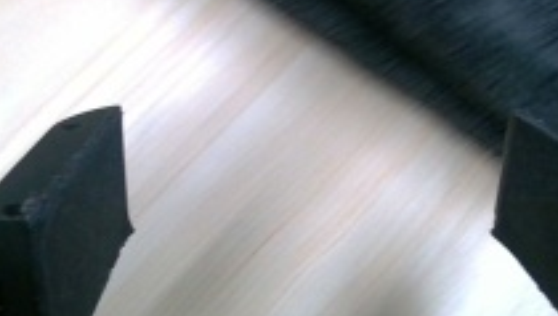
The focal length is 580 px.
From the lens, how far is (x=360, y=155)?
0.143 metres

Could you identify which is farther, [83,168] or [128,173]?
[128,173]

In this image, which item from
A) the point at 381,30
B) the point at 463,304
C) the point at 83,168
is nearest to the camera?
the point at 83,168

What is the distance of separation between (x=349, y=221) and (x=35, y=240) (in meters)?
0.082

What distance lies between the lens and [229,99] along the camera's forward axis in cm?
14.6

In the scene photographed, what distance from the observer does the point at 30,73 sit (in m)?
0.144

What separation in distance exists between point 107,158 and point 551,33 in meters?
0.121

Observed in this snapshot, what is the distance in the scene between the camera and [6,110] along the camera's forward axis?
5.50 inches

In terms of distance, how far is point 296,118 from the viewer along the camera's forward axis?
0.477ft

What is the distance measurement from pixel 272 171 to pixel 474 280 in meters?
0.052

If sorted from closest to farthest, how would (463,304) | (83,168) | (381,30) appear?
(83,168) → (463,304) → (381,30)

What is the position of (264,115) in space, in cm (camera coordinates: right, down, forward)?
(-0.4, -1.1, 14.5)

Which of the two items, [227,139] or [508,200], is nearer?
[508,200]

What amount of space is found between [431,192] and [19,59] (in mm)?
109

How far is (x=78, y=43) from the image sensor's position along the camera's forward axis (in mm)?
149

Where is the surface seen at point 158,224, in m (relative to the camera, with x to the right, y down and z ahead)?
(-0.027, 0.015, 0.132)

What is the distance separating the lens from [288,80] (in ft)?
0.491

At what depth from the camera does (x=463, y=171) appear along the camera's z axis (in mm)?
143

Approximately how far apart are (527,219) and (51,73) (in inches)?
4.52

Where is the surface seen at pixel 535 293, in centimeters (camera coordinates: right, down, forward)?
(5.7, 3.0, 13.3)

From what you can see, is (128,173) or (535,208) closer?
(535,208)

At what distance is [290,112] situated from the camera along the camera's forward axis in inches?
5.74

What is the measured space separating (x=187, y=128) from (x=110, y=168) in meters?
0.052
